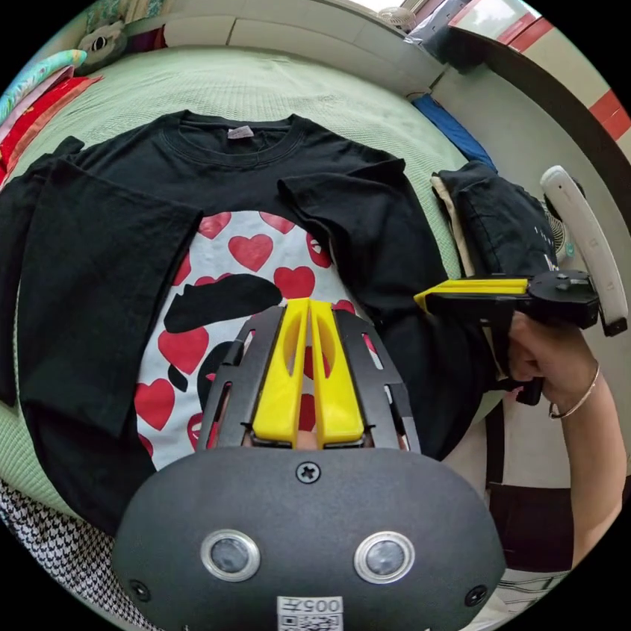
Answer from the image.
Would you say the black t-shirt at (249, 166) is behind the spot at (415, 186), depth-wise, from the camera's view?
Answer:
no
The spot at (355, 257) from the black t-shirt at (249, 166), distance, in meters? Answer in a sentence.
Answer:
The actual distance between the spot at (355, 257) and the black t-shirt at (249, 166) is close to 0.160 m.
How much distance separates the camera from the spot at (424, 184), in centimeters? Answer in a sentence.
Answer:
The spot at (424, 184) appears at a camera distance of 32.4 cm.
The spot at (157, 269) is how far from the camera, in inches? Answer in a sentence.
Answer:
The distance from the camera to the spot at (157, 269) is 5.4 in.
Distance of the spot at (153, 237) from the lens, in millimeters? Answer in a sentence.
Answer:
The depth of the spot at (153, 237) is 137 mm.
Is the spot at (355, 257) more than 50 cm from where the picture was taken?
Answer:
no
